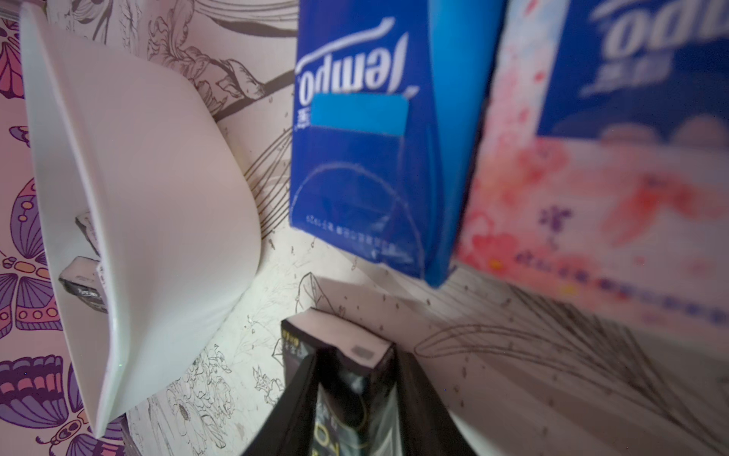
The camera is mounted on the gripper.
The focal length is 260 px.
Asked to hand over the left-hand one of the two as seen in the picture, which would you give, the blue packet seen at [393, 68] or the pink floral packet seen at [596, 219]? the blue packet
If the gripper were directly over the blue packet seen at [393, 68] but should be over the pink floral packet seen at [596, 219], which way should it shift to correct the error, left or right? right
